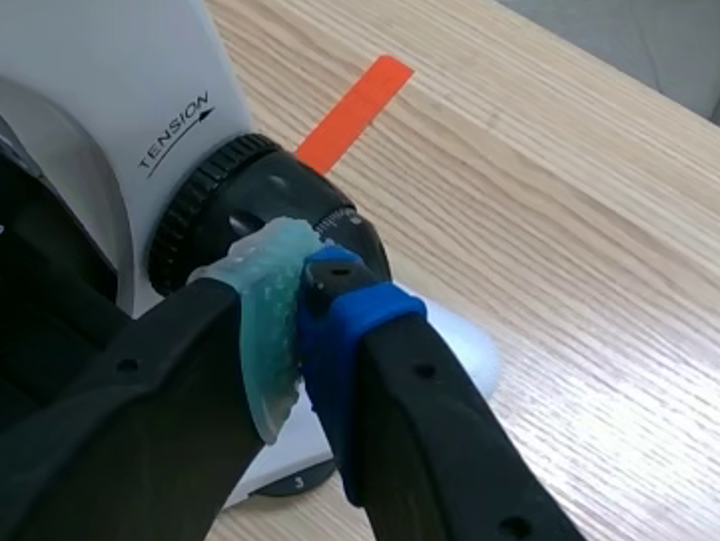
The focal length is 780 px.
Ranking pixel column 72, row 94 and pixel column 571, row 264 by distance from the camera, which comes out farther? Answer in a sentence. That would be pixel column 571, row 264.
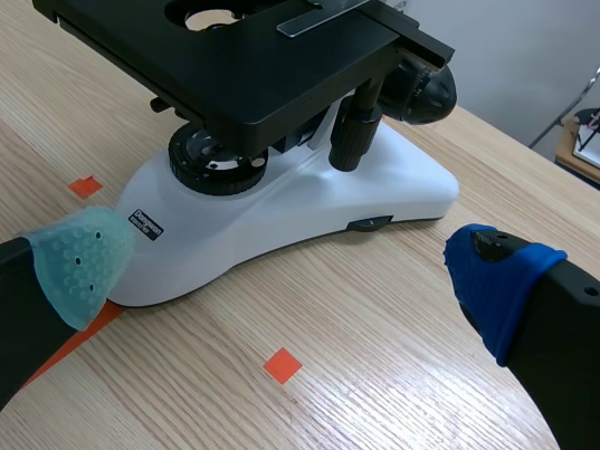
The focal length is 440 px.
Ranking pixel column 589, row 354 and pixel column 565, row 123 by distance from the camera, which comes out farther? Answer in a sentence. That would be pixel column 565, row 123.
